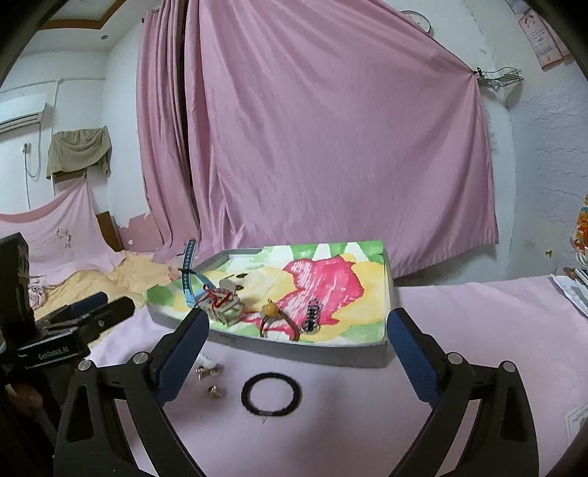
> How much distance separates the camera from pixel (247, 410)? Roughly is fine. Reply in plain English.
Close to 160 millimetres.
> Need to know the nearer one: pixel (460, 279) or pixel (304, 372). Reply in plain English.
Pixel (304, 372), I think.
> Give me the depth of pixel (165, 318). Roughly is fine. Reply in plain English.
About 268 millimetres from the camera.
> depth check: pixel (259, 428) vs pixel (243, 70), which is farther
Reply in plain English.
I'd go with pixel (243, 70).
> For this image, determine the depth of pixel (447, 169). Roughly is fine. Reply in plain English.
Pixel (447, 169) sits about 792 millimetres away.
